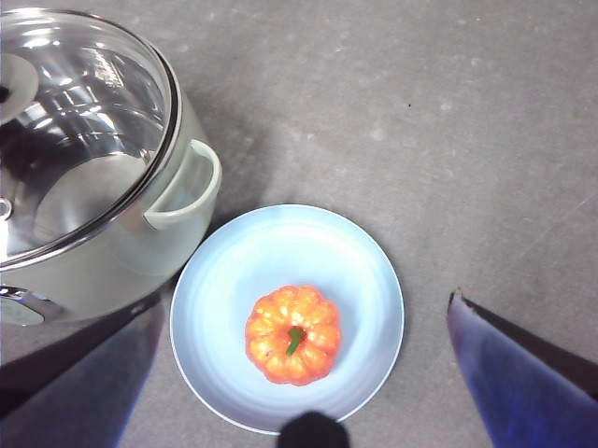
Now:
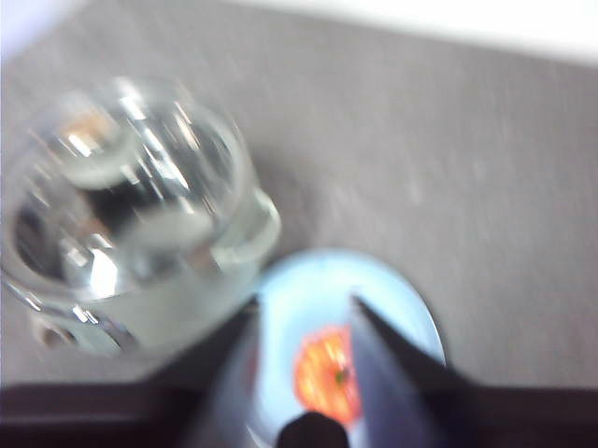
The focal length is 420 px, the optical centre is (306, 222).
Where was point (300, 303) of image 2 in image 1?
[251, 258]
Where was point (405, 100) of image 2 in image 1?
[366, 25]
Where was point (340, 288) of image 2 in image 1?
[296, 240]
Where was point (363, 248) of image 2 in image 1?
[320, 195]
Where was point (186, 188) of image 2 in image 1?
[112, 128]
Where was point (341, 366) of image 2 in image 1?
[294, 323]
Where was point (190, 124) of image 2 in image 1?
[103, 49]
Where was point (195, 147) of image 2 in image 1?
[117, 79]
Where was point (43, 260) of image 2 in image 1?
out of view
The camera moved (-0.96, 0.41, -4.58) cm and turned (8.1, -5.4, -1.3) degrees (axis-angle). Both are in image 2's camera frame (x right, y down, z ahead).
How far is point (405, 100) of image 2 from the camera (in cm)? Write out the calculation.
In image 1: (366, 25)
Lens distortion: small
Without the rotation = (366, 25) rotated by (-8.1, 5.4, 1.3) degrees = (406, 92)
Parallax in y = 92 - 100 = -8 px, too small to triangulate
Depth by eye ~ 61.7 cm
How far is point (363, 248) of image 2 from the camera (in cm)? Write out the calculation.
In image 1: (320, 195)
Lens distortion: small
Without the rotation = (320, 195) rotated by (-8.1, 5.4, 1.3) degrees = (360, 255)
Parallax in y = 255 - 248 = 7 px, too small to triangulate
Depth by eye ~ 47.7 cm
